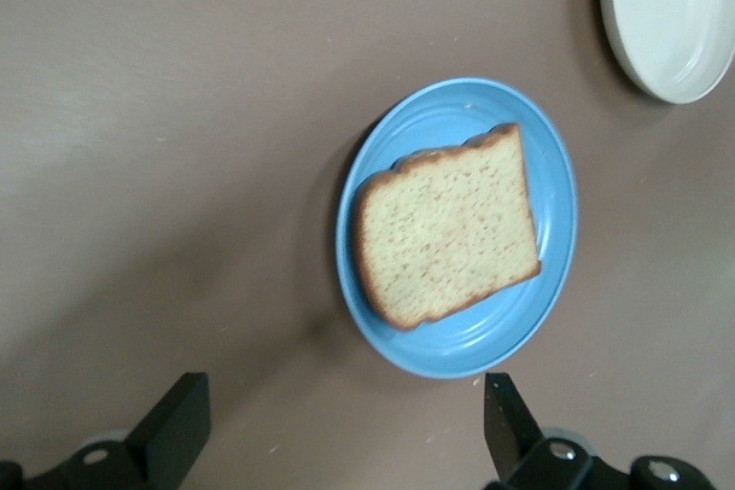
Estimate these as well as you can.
How far the fingers are from the gripped bread slice? Measure in mm. Roughly is fine. Leave out the unit. 158
How far away is the blue plate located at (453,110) from the hand's fingertips? Measure in mm. Roughly is fine. Leave out the unit. 206
